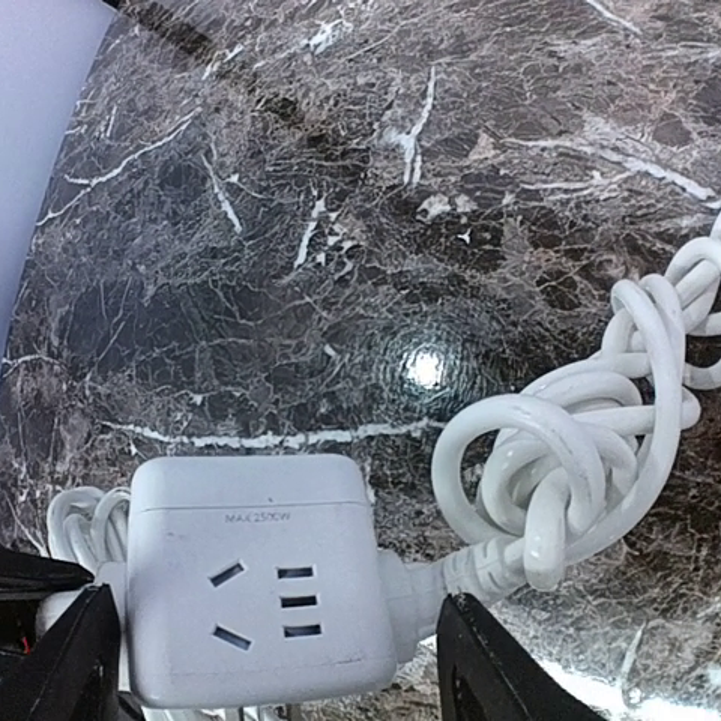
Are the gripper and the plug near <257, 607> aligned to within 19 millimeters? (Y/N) Y
